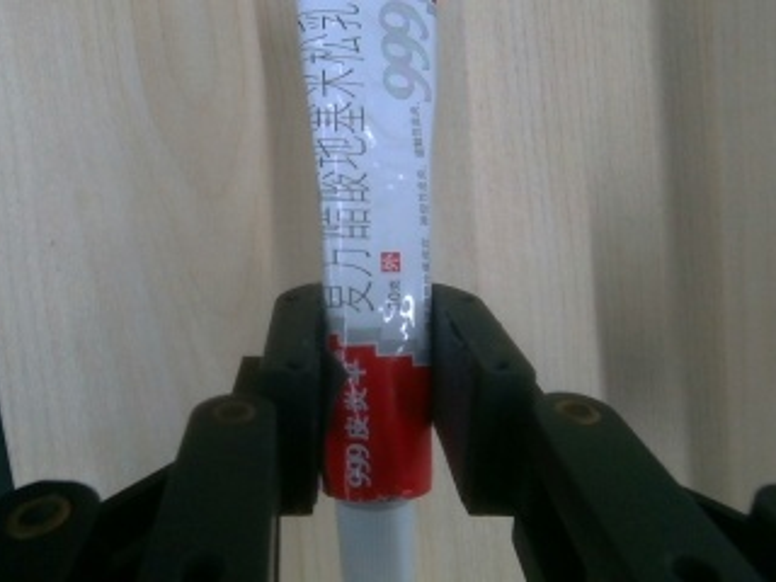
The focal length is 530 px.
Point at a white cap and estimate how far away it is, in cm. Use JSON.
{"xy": [374, 549], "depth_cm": 8.8}
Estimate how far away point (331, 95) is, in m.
0.079
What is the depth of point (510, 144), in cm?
13.4
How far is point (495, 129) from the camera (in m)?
0.134
